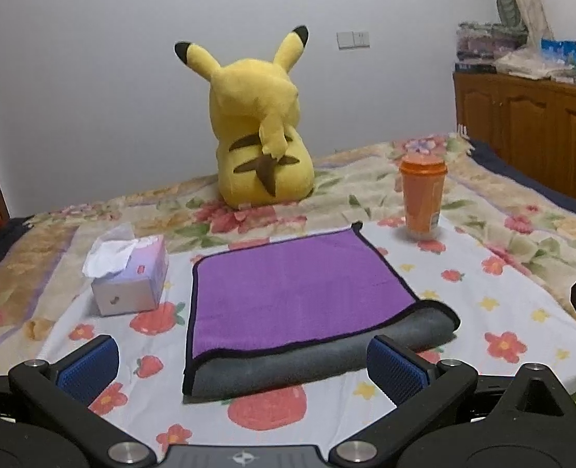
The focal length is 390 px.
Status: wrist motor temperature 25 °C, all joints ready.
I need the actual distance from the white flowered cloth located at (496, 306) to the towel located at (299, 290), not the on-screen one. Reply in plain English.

My estimate is 26.9 centimeters.

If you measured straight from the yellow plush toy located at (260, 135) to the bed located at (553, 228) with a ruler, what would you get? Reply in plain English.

I'd say 65.9 centimeters.

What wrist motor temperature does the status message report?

The status message reports a wrist motor temperature of 25 °C.

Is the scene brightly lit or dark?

The scene is brightly lit.

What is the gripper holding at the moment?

Nothing

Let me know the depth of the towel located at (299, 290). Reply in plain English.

Depth: 52.4 centimeters.

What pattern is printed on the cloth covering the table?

It has a floral pattern of flowers, vines and leaves.

